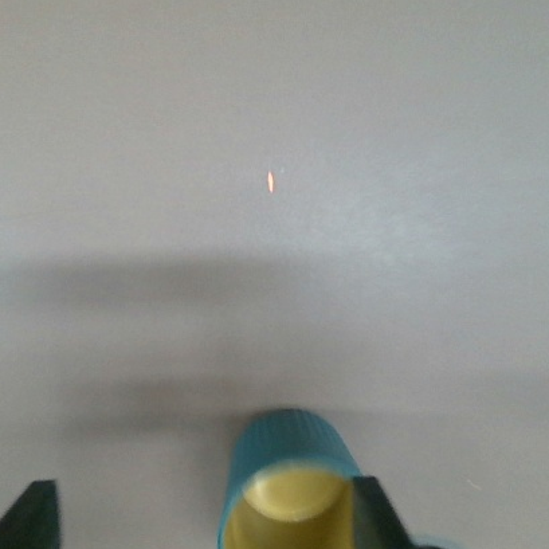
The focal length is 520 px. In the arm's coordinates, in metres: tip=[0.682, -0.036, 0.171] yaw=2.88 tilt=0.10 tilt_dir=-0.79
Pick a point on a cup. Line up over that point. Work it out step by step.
Cup: pixel (309, 498)
Spot straight below the gripper: (242, 375)
Gap right in the picture ≈ 0.041 m
Gap up in the picture ≈ -0.080 m
Picture right, in the arm's axes = (cos(yaw), sin(yaw)) = (cos(2.88), sin(2.88)) = (-0.966, 0.259)
Picture up, in the arm's axes = (-sin(yaw), cos(yaw)) = (-0.259, -0.966)
Move = gap right × picture right + gap up × picture up = 0.041 × (-0.966, 0.259) + (-0.080) × (-0.259, -0.966) = (-0.019, 0.088) m
New position = tip + move = (0.682, -0.036) + (-0.019, 0.088) = (0.663, 0.052) m
Distance to move = √((-0.019)² + 0.088²) = 0.090 m
Lined up before moving (within 0.02 m)? 0.090 ≥ 0.02, so no
